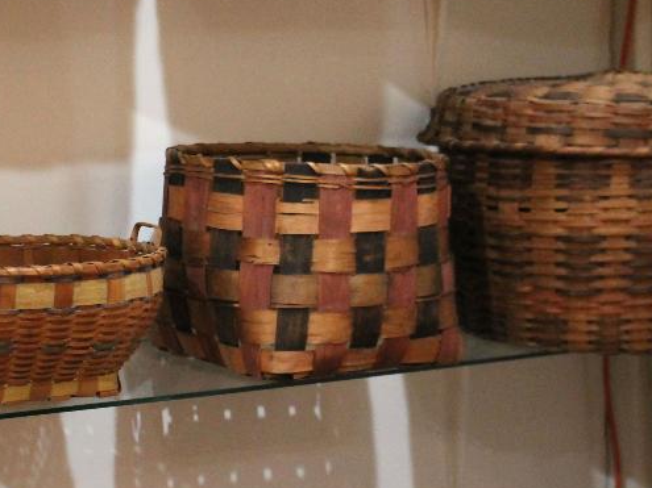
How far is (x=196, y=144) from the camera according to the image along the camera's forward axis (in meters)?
1.76

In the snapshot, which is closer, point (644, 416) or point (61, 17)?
point (61, 17)

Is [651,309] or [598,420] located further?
[598,420]

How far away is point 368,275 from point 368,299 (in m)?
0.02

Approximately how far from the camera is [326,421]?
1.93 m

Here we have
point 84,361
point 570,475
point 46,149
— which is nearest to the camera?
point 84,361

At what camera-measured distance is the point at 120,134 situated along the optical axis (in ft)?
5.73

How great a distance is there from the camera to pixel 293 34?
1.84m

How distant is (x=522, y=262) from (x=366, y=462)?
1.20 feet

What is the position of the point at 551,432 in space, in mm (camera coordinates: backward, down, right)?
(-2117, 252, 301)

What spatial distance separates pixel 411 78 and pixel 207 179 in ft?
1.49

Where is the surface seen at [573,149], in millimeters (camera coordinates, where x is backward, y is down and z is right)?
(-1702, -102, 266)

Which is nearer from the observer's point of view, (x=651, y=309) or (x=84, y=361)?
(x=84, y=361)

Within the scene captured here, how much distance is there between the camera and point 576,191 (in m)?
1.73

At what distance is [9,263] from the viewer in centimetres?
160

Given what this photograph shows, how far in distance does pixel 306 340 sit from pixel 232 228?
0.43 ft

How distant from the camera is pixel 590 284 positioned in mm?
1743

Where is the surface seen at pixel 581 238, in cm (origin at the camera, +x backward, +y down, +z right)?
(-173, -1, 28)

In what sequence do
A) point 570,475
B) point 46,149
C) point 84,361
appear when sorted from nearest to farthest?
1. point 84,361
2. point 46,149
3. point 570,475

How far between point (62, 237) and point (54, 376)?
0.69ft

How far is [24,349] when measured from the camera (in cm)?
140

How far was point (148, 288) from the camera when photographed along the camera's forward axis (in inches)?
57.2

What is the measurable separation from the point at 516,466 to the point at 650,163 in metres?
0.54
